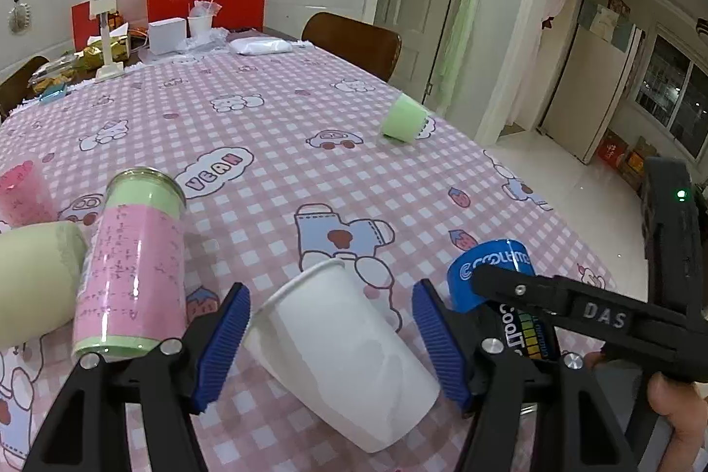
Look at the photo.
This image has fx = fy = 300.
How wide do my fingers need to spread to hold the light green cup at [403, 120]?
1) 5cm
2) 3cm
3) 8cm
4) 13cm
1)
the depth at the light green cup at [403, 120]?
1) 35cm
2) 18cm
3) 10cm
1)
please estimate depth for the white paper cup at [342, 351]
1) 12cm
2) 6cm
1)
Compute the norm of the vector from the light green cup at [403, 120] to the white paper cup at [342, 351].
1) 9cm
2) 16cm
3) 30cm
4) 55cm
3)
